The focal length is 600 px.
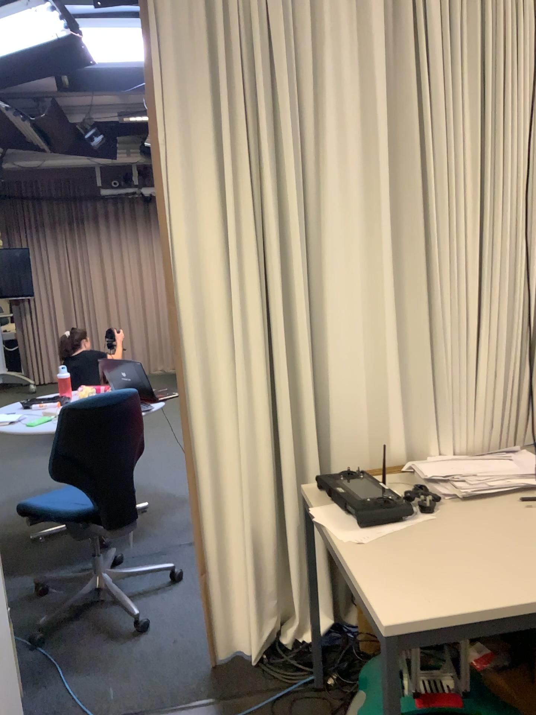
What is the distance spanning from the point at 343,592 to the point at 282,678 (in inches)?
14.6

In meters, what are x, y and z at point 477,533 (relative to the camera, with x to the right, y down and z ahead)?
(0.54, 0.46, 1.57)

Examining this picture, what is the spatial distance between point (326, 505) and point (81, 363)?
2243 millimetres

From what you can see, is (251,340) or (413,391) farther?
(413,391)

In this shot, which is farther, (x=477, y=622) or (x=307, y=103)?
(x=307, y=103)

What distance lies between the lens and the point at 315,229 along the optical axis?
6.82 feet

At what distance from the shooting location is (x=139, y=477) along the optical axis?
4215 millimetres

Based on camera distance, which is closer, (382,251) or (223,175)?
(223,175)

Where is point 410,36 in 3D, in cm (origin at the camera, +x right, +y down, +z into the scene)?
(47, -106, 200)

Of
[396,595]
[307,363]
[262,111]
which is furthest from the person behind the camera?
[307,363]

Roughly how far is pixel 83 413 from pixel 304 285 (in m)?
1.00

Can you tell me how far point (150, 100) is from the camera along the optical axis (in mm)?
1890

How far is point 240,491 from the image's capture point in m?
2.14

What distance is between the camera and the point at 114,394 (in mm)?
2492

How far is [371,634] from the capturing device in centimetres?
167

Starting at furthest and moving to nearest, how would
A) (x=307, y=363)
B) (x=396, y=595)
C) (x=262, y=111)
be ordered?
(x=307, y=363)
(x=262, y=111)
(x=396, y=595)

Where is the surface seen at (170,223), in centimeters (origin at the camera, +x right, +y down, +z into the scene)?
(-33, -43, 197)

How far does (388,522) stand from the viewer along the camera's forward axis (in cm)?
165

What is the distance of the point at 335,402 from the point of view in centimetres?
217

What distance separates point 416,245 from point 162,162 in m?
0.92

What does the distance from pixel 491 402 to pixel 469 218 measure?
687 mm

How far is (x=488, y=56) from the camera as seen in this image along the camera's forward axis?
2.04 m

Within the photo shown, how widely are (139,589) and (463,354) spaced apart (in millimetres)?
1789
